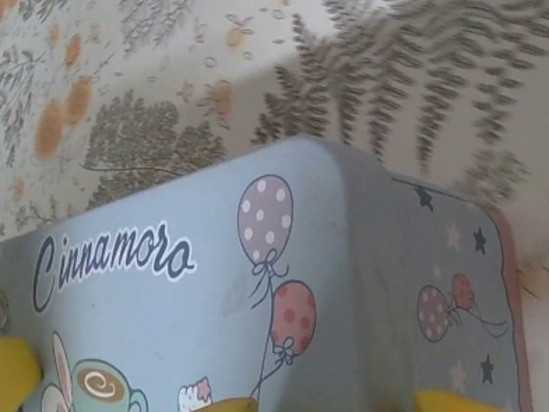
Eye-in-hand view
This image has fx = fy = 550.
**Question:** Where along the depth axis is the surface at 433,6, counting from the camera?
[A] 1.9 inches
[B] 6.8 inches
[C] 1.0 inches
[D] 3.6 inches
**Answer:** [B] 6.8 inches

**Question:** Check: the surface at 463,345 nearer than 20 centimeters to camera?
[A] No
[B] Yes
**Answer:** [B] Yes

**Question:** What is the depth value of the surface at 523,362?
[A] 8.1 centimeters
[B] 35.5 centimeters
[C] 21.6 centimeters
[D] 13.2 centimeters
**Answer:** [D] 13.2 centimeters

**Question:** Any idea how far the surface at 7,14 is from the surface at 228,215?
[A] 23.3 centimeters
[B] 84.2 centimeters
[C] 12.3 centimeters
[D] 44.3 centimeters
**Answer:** [D] 44.3 centimeters

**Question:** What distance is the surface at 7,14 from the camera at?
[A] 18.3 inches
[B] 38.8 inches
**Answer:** [A] 18.3 inches

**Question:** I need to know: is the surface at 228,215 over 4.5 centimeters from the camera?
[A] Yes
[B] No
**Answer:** [A] Yes

